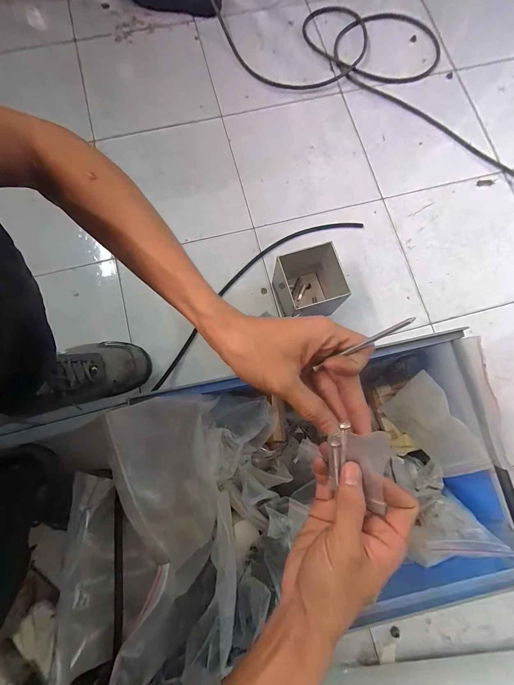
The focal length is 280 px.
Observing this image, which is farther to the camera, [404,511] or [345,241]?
[345,241]

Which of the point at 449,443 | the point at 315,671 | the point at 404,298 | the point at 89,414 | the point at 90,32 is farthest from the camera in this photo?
the point at 90,32

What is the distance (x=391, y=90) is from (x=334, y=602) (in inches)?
40.59

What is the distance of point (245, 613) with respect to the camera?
1.056 feet

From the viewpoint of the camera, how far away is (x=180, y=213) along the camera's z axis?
0.685 meters

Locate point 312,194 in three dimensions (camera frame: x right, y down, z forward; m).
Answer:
(0.126, -0.337, 0.646)

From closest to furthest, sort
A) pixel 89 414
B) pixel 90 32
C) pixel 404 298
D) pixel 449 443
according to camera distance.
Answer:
pixel 449 443 → pixel 89 414 → pixel 404 298 → pixel 90 32

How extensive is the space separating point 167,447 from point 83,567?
0.460 feet

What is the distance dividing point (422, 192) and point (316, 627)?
798mm

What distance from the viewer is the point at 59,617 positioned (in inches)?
10.33

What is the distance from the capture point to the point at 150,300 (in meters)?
0.640

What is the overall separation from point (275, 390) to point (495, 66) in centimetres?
111.4

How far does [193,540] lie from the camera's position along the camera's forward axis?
1.056ft

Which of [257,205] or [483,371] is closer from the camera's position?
[483,371]

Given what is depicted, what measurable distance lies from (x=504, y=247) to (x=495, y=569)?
0.621m

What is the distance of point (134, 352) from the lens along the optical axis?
0.526 meters

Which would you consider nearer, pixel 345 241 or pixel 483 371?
pixel 483 371

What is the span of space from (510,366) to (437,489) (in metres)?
0.345

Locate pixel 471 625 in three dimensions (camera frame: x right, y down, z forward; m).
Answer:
(0.378, 0.499, 0.502)

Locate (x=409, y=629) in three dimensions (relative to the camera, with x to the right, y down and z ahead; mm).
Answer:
(268, 504, 500)

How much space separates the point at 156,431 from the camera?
331mm

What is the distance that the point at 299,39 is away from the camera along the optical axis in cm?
72.6

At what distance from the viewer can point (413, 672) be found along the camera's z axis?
457 millimetres
